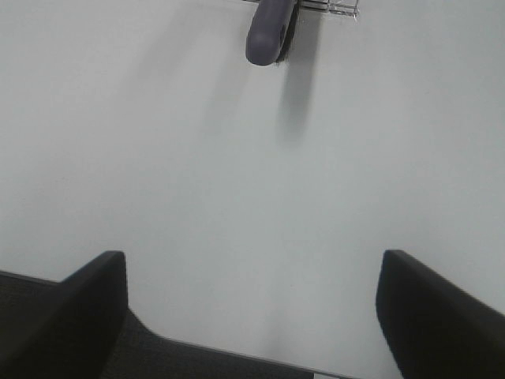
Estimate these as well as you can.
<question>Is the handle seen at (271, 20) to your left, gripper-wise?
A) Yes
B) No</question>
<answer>B)</answer>
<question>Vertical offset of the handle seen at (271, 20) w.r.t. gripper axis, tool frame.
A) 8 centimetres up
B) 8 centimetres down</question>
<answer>A)</answer>
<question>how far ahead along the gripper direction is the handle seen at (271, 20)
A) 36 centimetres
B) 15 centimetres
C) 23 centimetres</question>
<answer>C)</answer>
